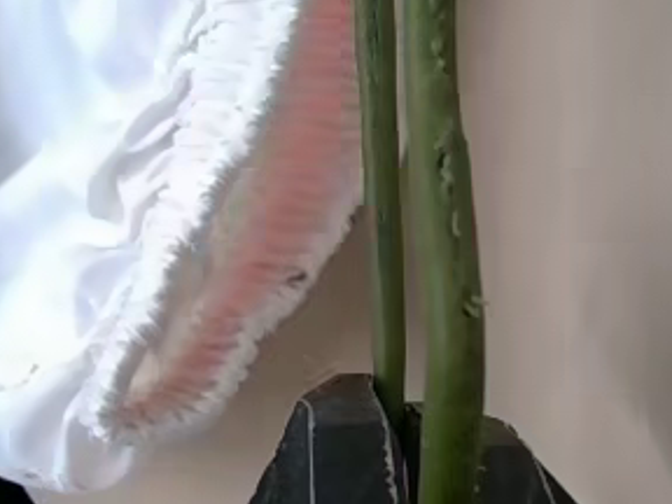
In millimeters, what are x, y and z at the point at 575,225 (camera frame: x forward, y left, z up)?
(129, -33, 4)

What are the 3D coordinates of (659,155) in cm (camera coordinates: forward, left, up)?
(12.0, -4.1, 1.2)

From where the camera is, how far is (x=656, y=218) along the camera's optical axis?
0.394 feet

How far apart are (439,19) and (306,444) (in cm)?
3.3

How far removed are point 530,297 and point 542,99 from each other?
0.092 feet

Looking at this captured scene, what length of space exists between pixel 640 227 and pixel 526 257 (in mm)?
18

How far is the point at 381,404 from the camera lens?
0.08 metres

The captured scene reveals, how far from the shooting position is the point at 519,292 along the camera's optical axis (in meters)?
0.14

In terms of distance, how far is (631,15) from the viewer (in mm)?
124

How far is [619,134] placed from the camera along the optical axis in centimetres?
12.4

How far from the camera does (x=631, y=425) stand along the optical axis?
12.1 centimetres

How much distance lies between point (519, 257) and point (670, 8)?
0.04 meters

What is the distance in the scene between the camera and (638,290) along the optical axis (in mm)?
121

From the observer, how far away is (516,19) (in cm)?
13.7

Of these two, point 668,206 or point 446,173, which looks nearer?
point 446,173

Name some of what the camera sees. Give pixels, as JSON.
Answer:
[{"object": "wire", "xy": [437, 145]}]
